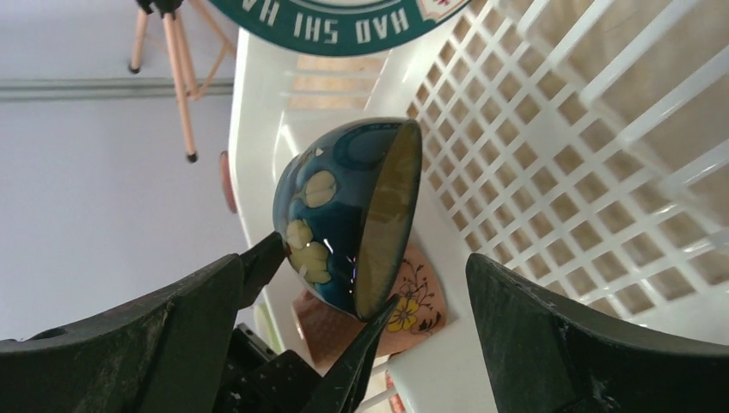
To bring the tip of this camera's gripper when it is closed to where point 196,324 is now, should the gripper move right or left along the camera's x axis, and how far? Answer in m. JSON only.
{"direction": "left", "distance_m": 0.044}

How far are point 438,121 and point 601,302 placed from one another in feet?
0.543

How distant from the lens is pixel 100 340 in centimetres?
6.7

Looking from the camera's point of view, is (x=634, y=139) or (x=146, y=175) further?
(x=146, y=175)

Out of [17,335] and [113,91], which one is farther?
[113,91]

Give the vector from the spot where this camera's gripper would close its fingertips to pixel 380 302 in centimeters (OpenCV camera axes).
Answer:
(1.3, 3.4, 6.8)

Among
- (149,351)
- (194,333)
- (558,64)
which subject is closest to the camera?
(149,351)

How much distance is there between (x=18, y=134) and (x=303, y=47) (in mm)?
756

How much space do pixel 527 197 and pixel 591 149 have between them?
0.050 meters

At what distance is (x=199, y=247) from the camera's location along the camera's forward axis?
0.808m

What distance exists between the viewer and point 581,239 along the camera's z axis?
0.697 ft

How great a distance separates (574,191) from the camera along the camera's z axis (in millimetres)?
211

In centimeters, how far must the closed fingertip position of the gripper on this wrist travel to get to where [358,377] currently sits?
9.7

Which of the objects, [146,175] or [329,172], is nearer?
[329,172]

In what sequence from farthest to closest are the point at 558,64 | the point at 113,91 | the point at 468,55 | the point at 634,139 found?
the point at 113,91 > the point at 468,55 > the point at 558,64 > the point at 634,139

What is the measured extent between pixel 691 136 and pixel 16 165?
0.933 m

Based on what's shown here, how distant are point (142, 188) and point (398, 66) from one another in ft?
2.216

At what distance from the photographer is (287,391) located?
0.718 ft

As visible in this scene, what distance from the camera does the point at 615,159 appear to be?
0.189 metres

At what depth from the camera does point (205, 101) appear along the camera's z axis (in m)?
0.846

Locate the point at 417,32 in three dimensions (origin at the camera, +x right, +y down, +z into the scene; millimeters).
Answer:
(34, -113, 237)

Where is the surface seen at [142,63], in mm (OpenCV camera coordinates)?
(-417, -273, 689)

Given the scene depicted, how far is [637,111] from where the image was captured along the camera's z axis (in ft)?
0.580

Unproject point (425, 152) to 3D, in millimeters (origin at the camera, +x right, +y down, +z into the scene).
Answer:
(51, -47, 311)

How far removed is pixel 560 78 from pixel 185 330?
0.712 feet

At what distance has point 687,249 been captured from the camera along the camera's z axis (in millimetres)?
171

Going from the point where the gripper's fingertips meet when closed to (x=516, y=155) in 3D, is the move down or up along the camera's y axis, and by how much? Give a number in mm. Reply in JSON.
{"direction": "up", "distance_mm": 55}
